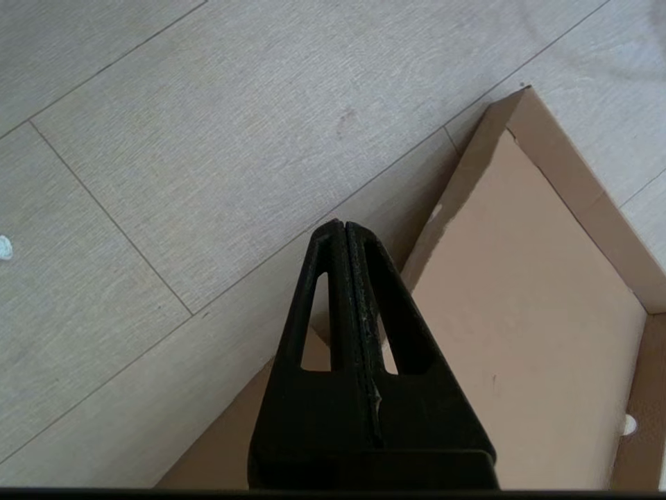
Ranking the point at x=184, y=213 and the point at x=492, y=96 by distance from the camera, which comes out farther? point at x=492, y=96
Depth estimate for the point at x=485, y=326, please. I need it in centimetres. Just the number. 39.1
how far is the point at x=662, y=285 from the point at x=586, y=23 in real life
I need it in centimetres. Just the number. 29.5
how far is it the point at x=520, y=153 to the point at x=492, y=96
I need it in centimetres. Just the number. 6.3
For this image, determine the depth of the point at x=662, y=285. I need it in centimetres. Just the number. 52.5
